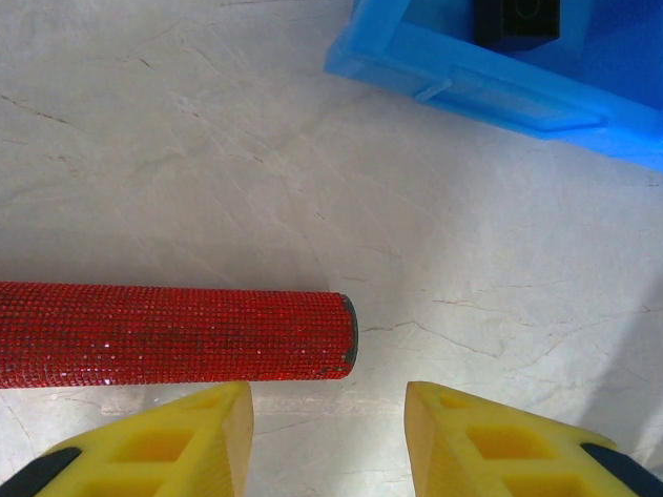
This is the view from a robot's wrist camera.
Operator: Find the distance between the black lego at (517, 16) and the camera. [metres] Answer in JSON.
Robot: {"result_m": 0.18}
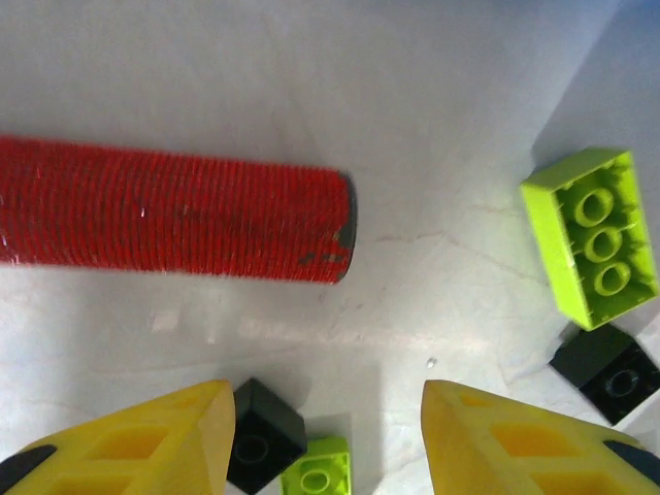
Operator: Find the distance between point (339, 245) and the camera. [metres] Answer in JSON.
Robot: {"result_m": 0.12}
